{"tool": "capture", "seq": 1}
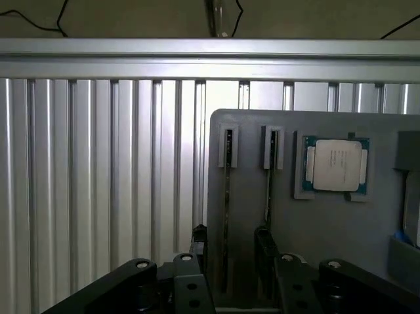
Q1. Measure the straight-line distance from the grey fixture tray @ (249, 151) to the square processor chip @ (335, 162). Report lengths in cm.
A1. ~7.1 cm.

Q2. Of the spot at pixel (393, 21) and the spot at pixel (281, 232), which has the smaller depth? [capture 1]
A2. The spot at pixel (281, 232).

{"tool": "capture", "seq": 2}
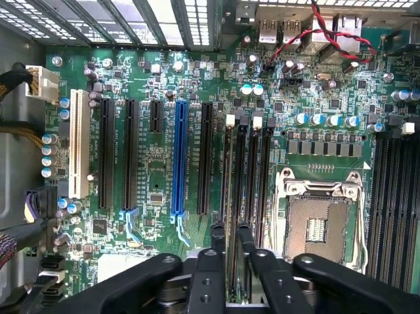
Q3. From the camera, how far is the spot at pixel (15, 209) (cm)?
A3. ~19.6 cm.

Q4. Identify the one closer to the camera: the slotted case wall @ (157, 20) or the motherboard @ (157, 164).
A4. The slotted case wall.

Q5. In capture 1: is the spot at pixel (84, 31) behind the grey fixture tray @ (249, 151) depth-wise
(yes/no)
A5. Yes.

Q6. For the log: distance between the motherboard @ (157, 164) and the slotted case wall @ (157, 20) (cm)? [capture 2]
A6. ~10.7 cm.

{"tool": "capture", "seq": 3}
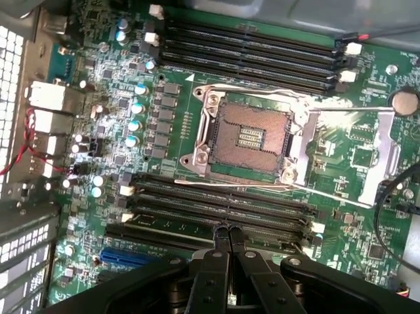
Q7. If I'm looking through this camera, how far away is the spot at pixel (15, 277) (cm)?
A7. ~17.6 cm.

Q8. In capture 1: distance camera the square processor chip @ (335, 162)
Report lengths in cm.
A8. ~20.9 cm.

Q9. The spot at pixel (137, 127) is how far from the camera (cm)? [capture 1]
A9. ~24.0 cm.

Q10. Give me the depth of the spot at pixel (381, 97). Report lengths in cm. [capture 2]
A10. ~20.8 cm.

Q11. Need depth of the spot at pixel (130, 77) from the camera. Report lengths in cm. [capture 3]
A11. ~20.6 cm.

